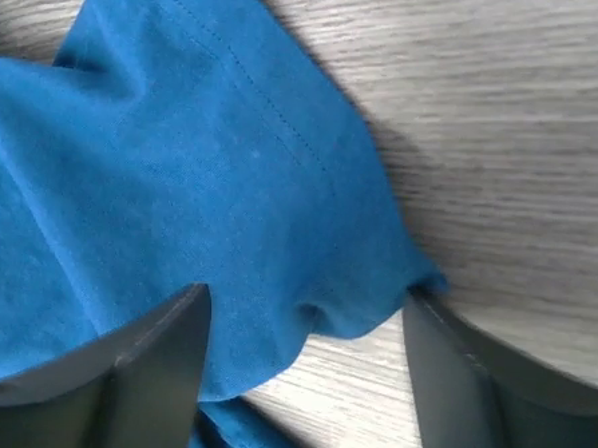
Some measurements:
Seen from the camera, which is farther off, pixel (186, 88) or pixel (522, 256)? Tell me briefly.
For pixel (186, 88) versus pixel (522, 256), the deeper object is pixel (186, 88).
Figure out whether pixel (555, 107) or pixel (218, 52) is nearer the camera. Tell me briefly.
Looking at pixel (218, 52) and pixel (555, 107), the camera sits closer to pixel (555, 107).
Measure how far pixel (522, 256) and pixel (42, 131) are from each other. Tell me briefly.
The distance separating pixel (522, 256) and pixel (42, 131) is roughly 0.163 m.
